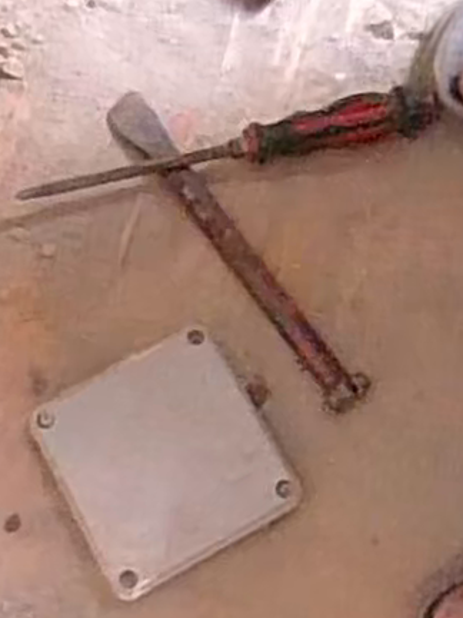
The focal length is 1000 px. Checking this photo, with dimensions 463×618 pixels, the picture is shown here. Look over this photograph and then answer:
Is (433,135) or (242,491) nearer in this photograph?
(242,491)

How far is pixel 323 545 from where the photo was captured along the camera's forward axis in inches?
20.95

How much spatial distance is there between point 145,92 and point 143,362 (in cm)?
15.4

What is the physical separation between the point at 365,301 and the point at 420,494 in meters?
0.104

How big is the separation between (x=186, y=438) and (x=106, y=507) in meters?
0.052

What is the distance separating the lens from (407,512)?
537mm

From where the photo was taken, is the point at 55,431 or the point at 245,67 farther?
the point at 245,67

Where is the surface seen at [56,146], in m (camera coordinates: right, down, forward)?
(-0.097, -0.090, 0.547)

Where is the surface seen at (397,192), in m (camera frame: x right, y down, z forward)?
(0.092, -0.065, 0.564)

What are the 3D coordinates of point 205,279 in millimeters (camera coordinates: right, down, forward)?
(-14, -16, 538)

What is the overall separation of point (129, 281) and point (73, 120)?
0.315ft

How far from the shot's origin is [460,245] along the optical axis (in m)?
0.562

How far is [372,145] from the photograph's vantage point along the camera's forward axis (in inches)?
21.89

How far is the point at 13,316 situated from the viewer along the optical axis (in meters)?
0.536

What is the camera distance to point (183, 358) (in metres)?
0.518

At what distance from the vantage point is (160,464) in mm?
502

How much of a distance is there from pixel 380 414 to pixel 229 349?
0.086 meters

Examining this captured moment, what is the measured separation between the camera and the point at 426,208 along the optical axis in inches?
22.23

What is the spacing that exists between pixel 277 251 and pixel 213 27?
0.434 feet

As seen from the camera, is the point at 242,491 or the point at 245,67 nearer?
the point at 242,491

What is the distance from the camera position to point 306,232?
55.3 centimetres
